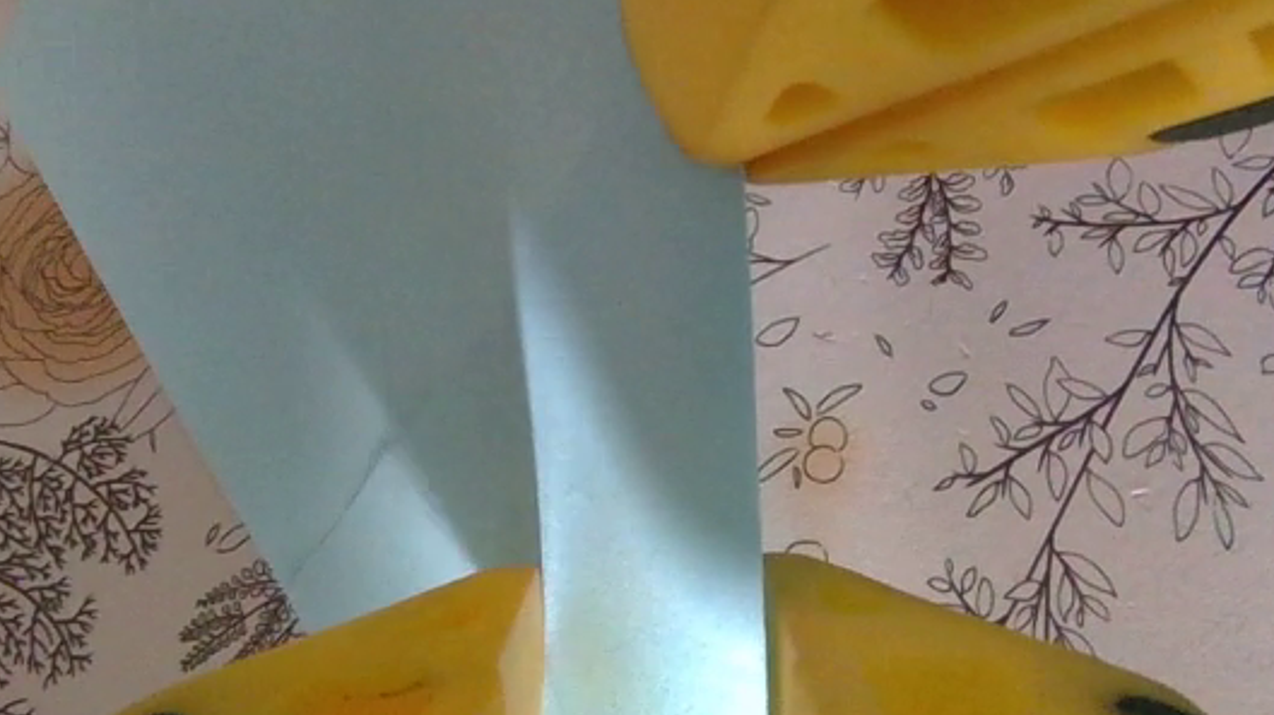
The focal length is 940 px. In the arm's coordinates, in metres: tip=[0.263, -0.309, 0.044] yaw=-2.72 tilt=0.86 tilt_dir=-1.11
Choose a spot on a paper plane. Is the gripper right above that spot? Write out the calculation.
Paper plane: pixel (333, 119)
Going straight down, the gripper lands at: (653, 613)
Gap right in the picture ≈ -0.047 m
Gap up in the picture ≈ 0.069 m
Picture right, in the arm's axes = (cos(yaw), sin(yaw)) = (cos(-2.72), sin(-2.72)) = (-0.912, -0.409)
Picture up, in the arm's axes = (-sin(yaw), cos(yaw)) = (0.409, -0.912)
Move = gap right × picture right + gap up × picture up = -0.047 × (-0.912, -0.409) + 0.069 × (0.409, -0.912) = (0.071, -0.044) m
New position = tip + move = (0.263, -0.309) + (0.071, -0.044) = (0.334, -0.353) m
Distance to move = √(0.071² + (-0.044)²) = 0.084 m
Lined up (within 0.02 m)? 0.084 ≥ 0.02, so no
